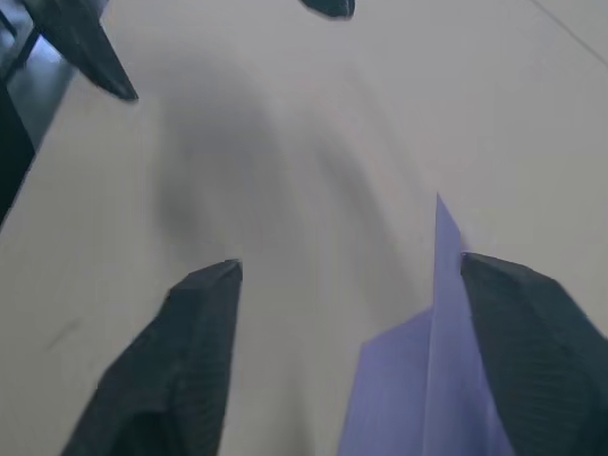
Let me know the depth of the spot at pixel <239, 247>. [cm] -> 18.8
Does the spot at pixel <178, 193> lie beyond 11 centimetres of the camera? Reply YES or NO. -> YES
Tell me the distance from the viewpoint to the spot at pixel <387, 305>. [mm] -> 173
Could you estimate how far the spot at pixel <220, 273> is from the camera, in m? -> 0.087
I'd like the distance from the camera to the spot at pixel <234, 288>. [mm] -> 93
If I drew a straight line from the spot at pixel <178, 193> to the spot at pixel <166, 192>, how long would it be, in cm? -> 0.6
